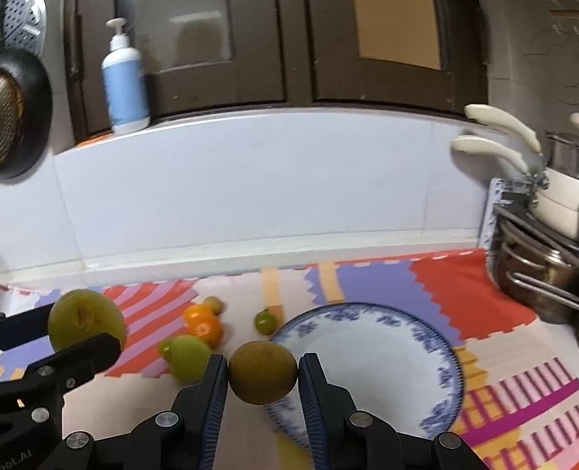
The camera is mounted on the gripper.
Tell me the distance from the viewpoint to point <304, 39>. Say it as you would aloud.
=> Forty-one centimetres.
Tell me the distance from the viewpoint to point <376, 366>. Say it as you would aloud.
=> Twenty-nine centimetres.
Tell me the distance from the viewpoint to point <46, 92>. Say it as you would aloud.
=> Thirty centimetres.
Tell me the distance from the viewpoint to point <155, 86>. Say it as you would aloud.
=> Forty-one centimetres.
Tell me the distance from the viewpoint to point <185, 156>. Say it as you would aloud.
=> Forty centimetres.
Tell me the distance from the viewpoint to point <491, 262>. Say it as you would aloud.
=> Forty-six centimetres.
